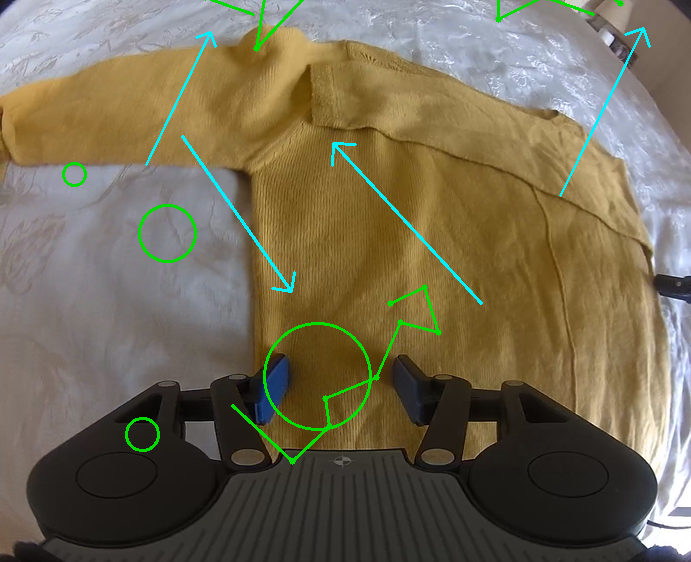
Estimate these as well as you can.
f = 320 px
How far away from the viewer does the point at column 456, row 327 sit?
Roughly 0.165 m from the viewpoint.
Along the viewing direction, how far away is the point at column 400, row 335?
It's roughly 0.156 m from the lens.
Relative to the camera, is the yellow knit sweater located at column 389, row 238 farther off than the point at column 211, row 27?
No
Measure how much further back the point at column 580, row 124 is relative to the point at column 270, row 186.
Something like 0.110 m.
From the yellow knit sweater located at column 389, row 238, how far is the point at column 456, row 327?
0.061 m or so.
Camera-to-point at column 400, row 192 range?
Estimated at 0.185 m.
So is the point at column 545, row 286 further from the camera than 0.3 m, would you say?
No
